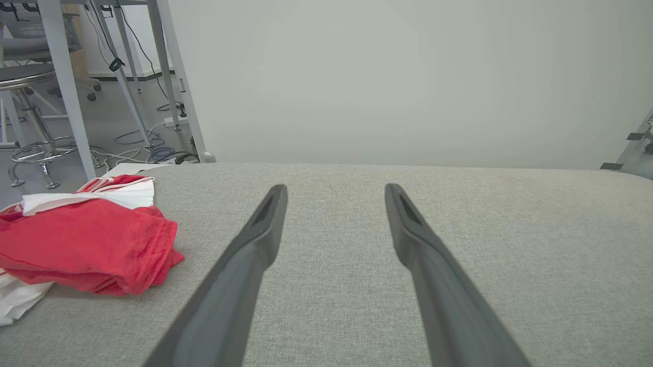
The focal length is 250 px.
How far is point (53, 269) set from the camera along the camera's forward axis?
0.681 feet

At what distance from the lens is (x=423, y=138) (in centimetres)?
66.6

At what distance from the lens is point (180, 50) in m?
0.600

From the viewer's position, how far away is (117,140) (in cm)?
139.5

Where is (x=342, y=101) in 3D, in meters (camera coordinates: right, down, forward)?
(0.044, -0.189, 0.632)

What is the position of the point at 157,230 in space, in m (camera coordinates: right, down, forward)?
(-0.163, 0.053, 0.238)

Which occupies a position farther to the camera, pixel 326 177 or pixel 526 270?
pixel 326 177

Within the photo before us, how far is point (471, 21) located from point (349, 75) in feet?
0.915

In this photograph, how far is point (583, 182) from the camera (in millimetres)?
436

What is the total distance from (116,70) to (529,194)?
1.505 metres

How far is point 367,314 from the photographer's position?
22.5 cm

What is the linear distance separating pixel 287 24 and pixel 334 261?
0.521m

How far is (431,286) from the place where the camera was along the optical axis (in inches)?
2.53

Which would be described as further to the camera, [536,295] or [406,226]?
[536,295]

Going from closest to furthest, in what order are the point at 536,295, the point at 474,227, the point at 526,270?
the point at 536,295 < the point at 526,270 < the point at 474,227

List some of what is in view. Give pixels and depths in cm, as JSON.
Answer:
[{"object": "grey fabric bench", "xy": [535, 239], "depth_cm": 30.0}]

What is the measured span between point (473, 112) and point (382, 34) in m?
0.296

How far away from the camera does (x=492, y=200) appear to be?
14.64 inches
